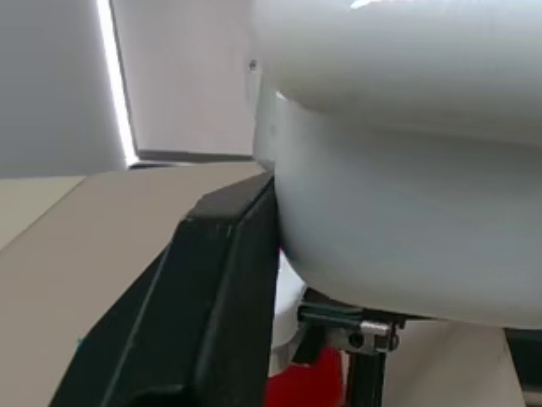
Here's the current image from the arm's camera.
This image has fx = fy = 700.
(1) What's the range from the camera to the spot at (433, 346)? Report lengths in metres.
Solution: Roughly 0.363 m.
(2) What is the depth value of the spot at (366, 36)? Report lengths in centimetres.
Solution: That's 7.4 cm.
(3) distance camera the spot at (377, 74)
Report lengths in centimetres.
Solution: I'd say 7.5 cm.
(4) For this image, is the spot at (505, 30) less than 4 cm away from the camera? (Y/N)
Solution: N.
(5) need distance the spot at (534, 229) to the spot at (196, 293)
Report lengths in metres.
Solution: Just about 0.043 m.
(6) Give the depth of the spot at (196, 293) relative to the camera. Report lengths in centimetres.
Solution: Approximately 7.1 cm.
